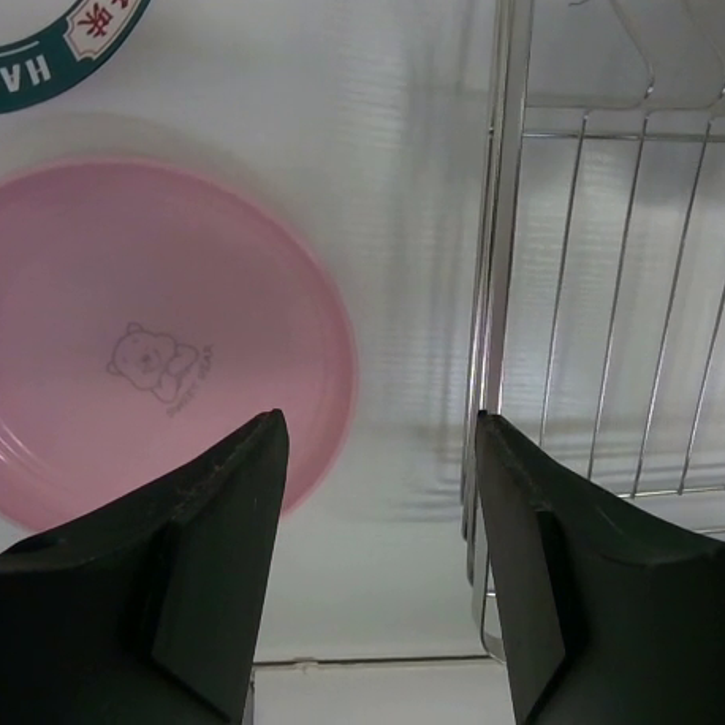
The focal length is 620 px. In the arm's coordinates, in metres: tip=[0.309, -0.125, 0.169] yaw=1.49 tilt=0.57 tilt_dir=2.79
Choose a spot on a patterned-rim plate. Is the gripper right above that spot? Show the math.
Patterned-rim plate: at (21, 45)
Spot straight below the gripper: (336, 281)
Gap right in the picture ≈ -0.121 m
Gap up in the picture ≈ 0.102 m
Picture right, in the arm's axes = (cos(yaw), sin(yaw)) = (cos(1.49), sin(1.49)) = (0.081, 0.997)
Picture up, in the arm's axes = (-sin(yaw), cos(yaw)) = (-0.997, 0.081)
Move = gap right × picture right + gap up × picture up = -0.121 × (0.081, 0.997) + 0.102 × (-0.997, 0.081) = (-0.111, -0.112) m
Goal = tip + move = (0.309, -0.125) + (-0.111, -0.112) = (0.198, -0.237) m
Distance to move = √((-0.111)² + (-0.112)²) = 0.158 m
Lined up (within 0.02 m)? 0.158 ≥ 0.02, so no
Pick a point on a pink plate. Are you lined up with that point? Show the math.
Pink plate: at (116, 345)
Spot straight below the gripper: (336, 281)
Gap right in the picture ≈ -0.105 m
Gap up in the picture ≈ -0.028 m
Picture right, in the arm's axes = (cos(yaw), sin(yaw)) = (cos(1.49), sin(1.49)) = (0.081, 0.997)
Picture up, in the arm's axes = (-sin(yaw), cos(yaw)) = (-0.997, 0.081)
Move = gap right × picture right + gap up × picture up = -0.105 × (0.081, 0.997) + (-0.028) × (-0.997, 0.081) = (0.019, -0.107) m
Goal = tip + move = (0.309, -0.125) + (0.019, -0.107) = (0.328, -0.232) m
Distance to move = √(0.019² + (-0.107)²) = 0.109 m
Lined up (within 0.02 m)? 0.109 ≥ 0.02, so no
